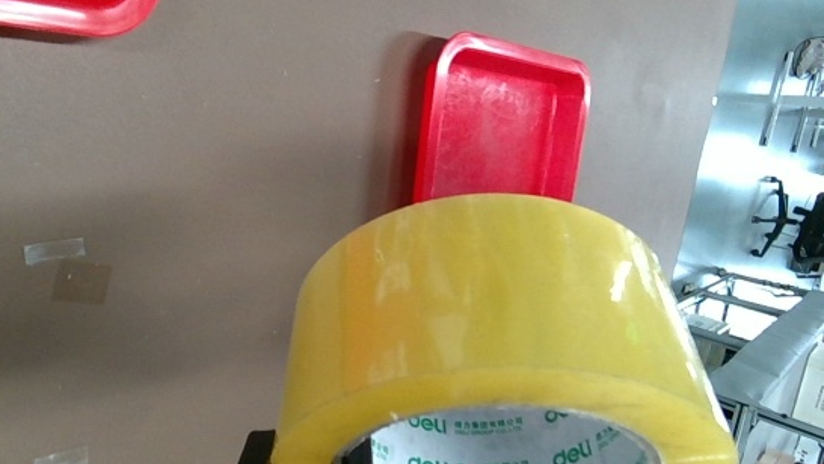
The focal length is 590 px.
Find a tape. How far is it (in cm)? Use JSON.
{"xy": [500, 336], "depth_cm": 10.9}
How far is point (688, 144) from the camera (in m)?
1.00
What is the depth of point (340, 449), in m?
0.13
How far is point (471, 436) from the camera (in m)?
0.19
